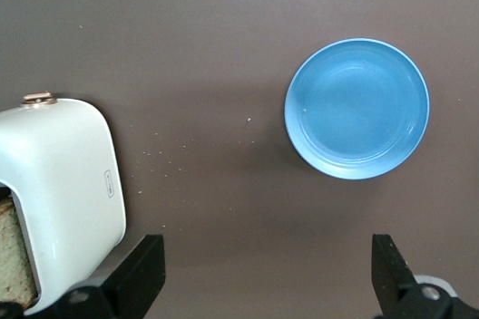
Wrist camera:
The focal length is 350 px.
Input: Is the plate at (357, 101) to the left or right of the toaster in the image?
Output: Right
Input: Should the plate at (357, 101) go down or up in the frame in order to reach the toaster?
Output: Down
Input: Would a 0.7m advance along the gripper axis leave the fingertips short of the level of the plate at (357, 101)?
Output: No
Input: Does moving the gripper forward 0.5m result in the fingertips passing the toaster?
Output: Yes
